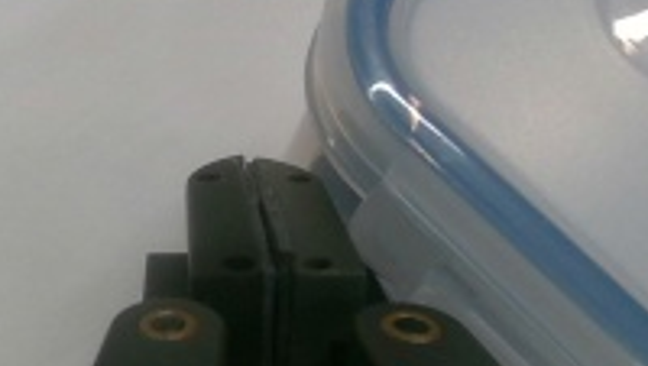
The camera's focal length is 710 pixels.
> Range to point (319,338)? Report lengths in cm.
8.5 centimetres
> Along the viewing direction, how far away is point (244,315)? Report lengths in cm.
8.5 centimetres
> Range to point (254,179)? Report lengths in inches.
4.6 inches
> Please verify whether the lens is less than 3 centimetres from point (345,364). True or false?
false
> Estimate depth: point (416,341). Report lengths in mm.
77 millimetres
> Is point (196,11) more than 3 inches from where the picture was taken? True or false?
true
